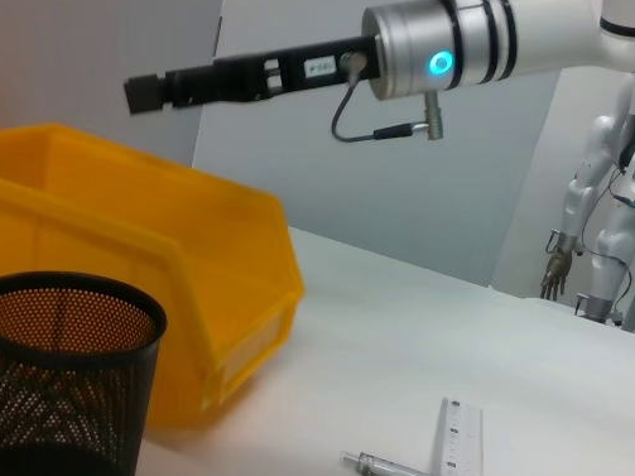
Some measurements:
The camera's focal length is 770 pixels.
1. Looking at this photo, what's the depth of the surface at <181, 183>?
Roughly 21.4 inches.
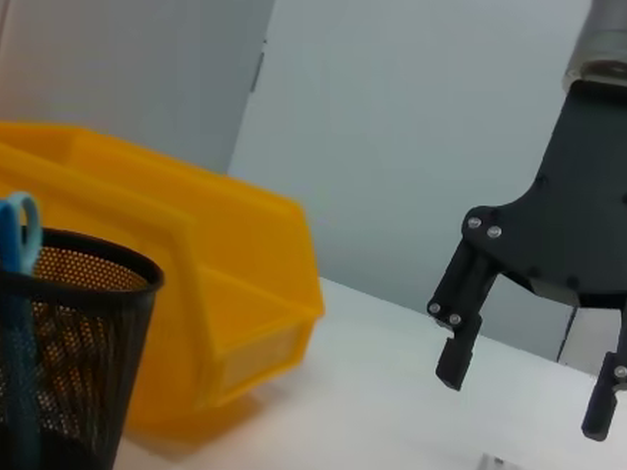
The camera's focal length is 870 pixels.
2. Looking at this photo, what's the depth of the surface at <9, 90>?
Roughly 22.5 inches.
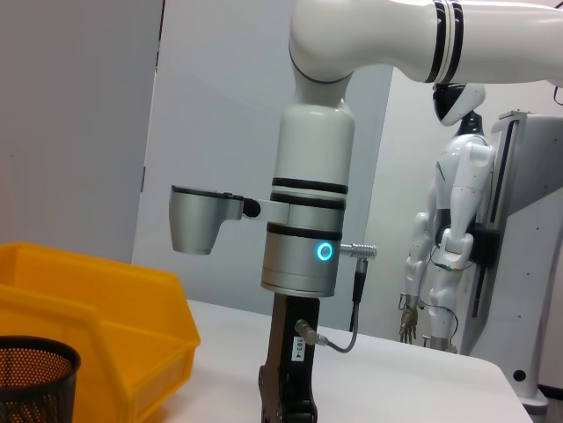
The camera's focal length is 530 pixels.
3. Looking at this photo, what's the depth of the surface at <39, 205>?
Roughly 25.1 inches.
